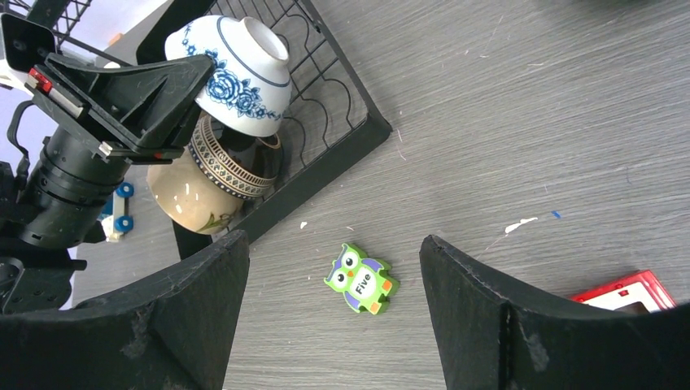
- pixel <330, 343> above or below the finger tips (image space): below
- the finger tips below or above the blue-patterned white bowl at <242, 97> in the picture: below
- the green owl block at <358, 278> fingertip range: 8 inches
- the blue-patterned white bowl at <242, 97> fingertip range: 7 inches
